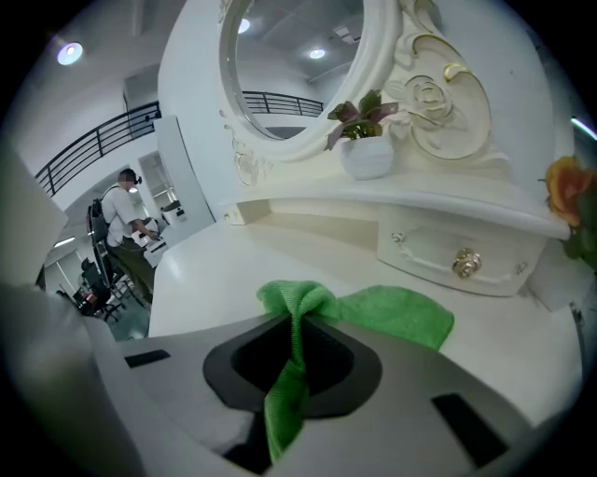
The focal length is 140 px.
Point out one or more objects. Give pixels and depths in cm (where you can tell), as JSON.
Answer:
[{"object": "tabletop", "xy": [233, 261], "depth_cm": 25.3}, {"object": "oval mirror", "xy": [279, 56]}, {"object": "cloth", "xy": [373, 313]}, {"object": "knobbed drawer", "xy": [466, 263]}]

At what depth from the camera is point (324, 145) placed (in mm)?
230

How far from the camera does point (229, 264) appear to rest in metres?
0.250

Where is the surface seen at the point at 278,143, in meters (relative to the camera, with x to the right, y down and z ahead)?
(-0.049, -0.238, 0.299)

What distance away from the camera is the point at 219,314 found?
0.494 feet

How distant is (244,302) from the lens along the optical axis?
0.160 m

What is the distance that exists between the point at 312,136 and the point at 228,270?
0.294 m

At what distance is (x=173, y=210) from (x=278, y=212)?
2.720m

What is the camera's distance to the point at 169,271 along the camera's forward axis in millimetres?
294

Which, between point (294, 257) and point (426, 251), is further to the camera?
point (294, 257)

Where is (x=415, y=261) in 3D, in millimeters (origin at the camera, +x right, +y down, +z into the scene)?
(116, 19, 115)

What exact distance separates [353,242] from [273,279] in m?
0.129

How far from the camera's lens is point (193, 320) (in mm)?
148

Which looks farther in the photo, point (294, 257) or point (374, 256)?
point (294, 257)

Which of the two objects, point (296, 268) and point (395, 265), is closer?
point (395, 265)

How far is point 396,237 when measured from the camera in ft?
0.405

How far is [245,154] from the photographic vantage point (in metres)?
0.409

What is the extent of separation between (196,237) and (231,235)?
24.6 centimetres
